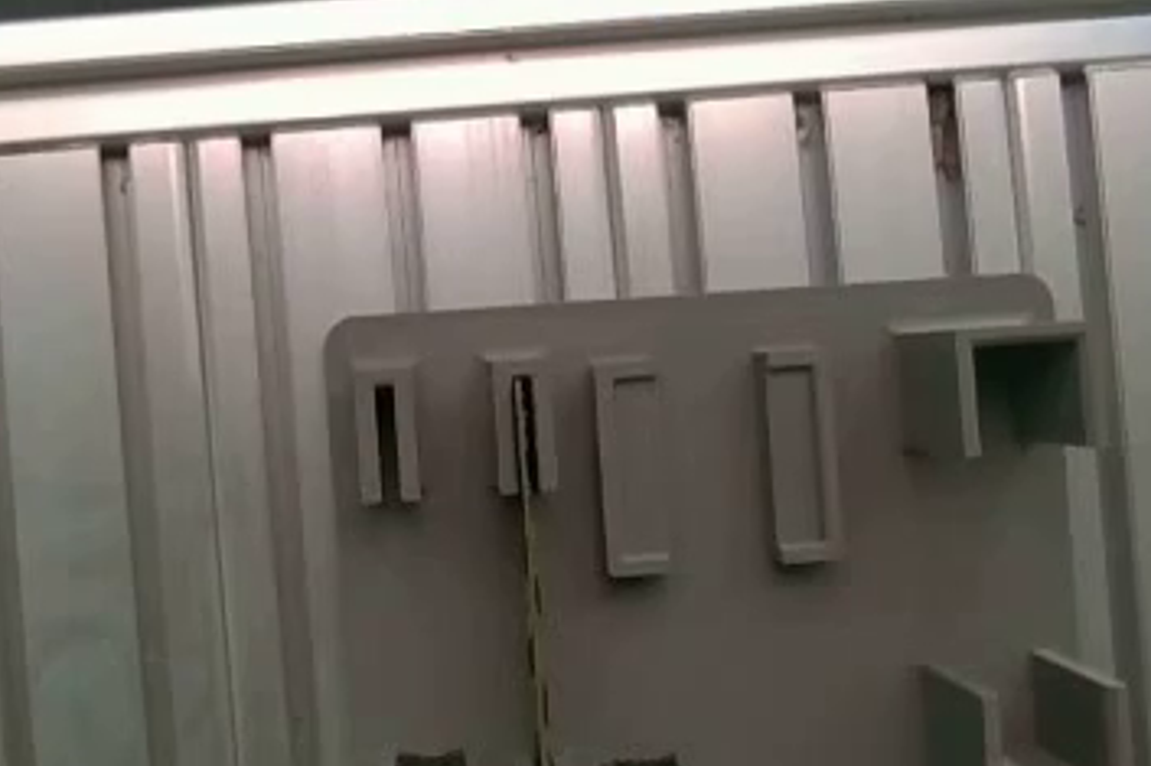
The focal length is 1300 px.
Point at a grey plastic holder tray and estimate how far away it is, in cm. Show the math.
Position in the image: (803, 497)
Endpoints: (342, 633), (1067, 583)
Size in pixels = sqrt((1067 - 342)**2 + (633 - 583)**2) = 727 px
Actual size ~ 20.5 cm
Depth = focal length * actual size / size in pixels = 1300 * 20.5 / 727 = 36.7 cm
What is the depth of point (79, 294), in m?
0.365
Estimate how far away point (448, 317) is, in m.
0.360
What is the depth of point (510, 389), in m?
0.340
